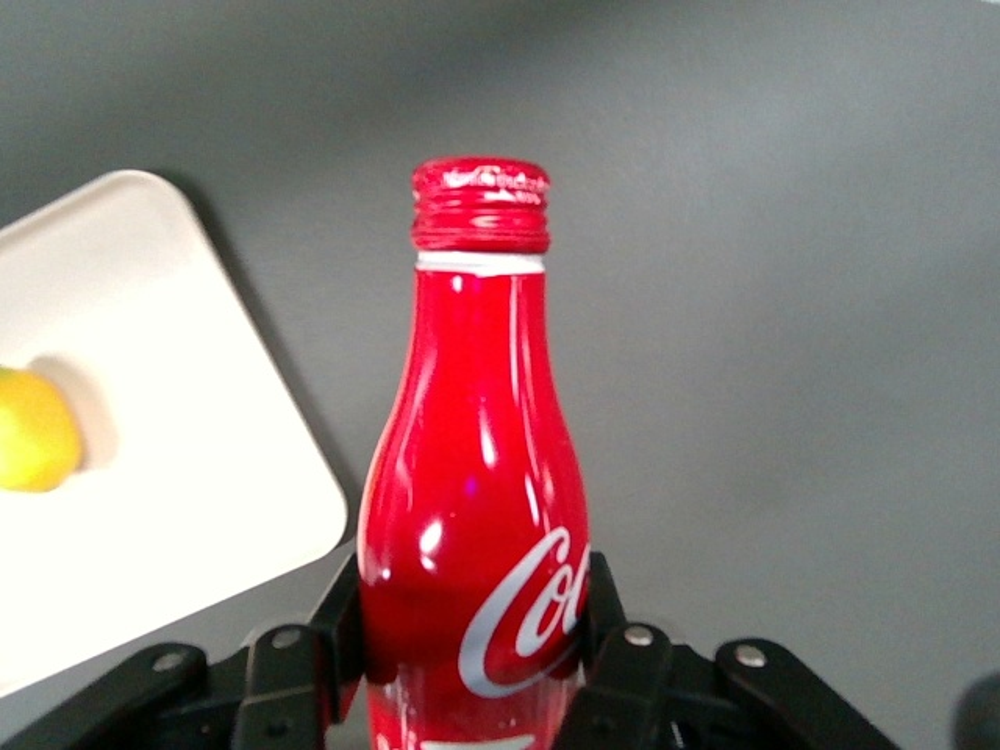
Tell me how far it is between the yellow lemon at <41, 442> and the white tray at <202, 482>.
9.2cm
